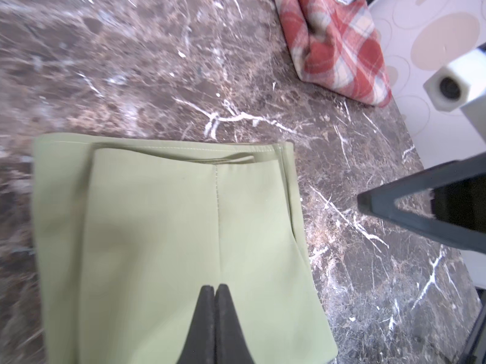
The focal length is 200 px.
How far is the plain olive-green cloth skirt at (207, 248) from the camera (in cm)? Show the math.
Real span ≈ 22.4 cm
Endpoints: (37, 248), (306, 248)
Span in pixels = 306 - 37 = 269 px
Distance = focal length · real span / span in pixels = 200 · 22.4 / 269 = 16.7 cm
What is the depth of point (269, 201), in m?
0.19
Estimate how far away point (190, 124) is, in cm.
21.0
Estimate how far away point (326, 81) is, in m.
0.31
